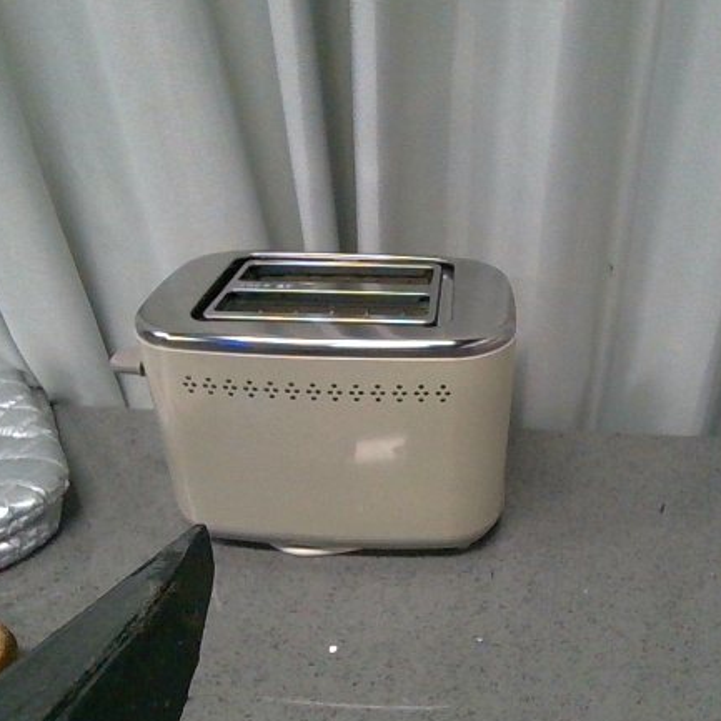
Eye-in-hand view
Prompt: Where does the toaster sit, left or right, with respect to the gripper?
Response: left

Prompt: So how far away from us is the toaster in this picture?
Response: 16 inches

